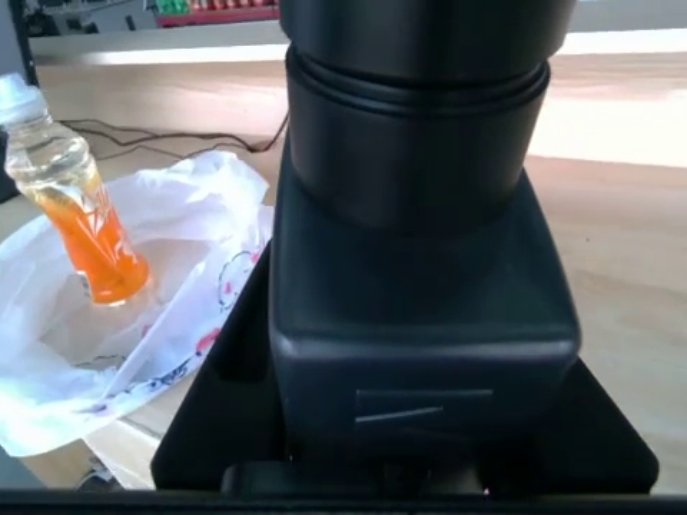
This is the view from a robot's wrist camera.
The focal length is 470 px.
Query: Distance from camera: which is greater, the spot at pixel column 158, row 45 or the spot at pixel column 515, row 289?
Options: the spot at pixel column 515, row 289 | the spot at pixel column 158, row 45
Result: the spot at pixel column 158, row 45
Query: Distance of the black bottle at column 417, row 215 from the lens?
Options: 3.1 centimeters | 6.7 centimeters
Result: 6.7 centimeters
Query: How far away from the viewer does the spot at pixel column 185, row 286 sit?
Options: 41.1 centimeters | 19.1 centimeters
Result: 41.1 centimeters
Query: Give me the range from the camera to the spot at pixel column 560, row 471.
Options: 3.4 centimeters | 6.7 centimeters | 9.4 centimeters | 4.8 centimeters
Result: 6.7 centimeters
Query: Does the spot at pixel column 332, row 155 lie beyond 3.8 centimeters of the camera?
Options: Yes | No
Result: Yes
